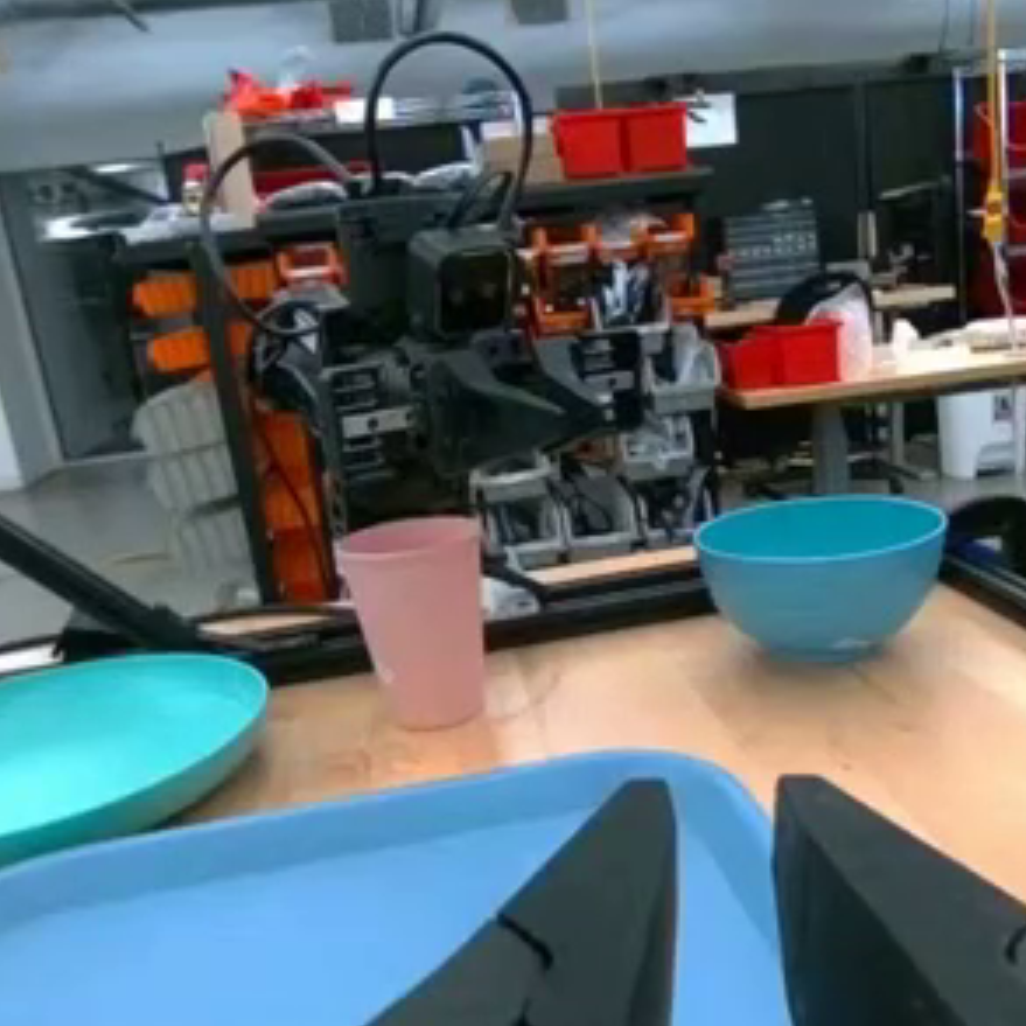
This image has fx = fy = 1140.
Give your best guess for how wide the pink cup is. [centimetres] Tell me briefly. Close to 6.8 cm.
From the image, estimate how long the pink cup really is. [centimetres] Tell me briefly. I'd say 12.4 cm.
